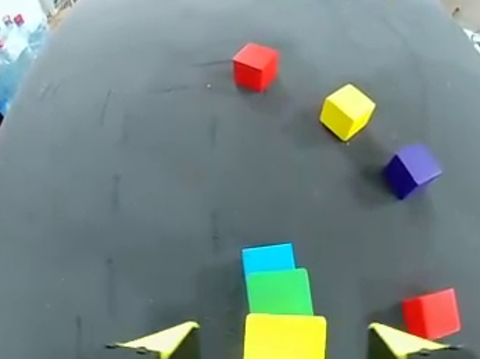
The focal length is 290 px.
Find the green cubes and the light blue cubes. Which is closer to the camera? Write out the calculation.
Green cubes: pixel (279, 291), depth: about 13.9 cm
Light blue cubes: pixel (269, 259), depth: about 17.4 cm
Comparison: 13.9 < 17.4
Answer: green cubes
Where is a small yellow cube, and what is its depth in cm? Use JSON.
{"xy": [283, 354], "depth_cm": 10.2}
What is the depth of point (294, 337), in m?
0.10
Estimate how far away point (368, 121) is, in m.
0.25
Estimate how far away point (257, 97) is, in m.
0.25
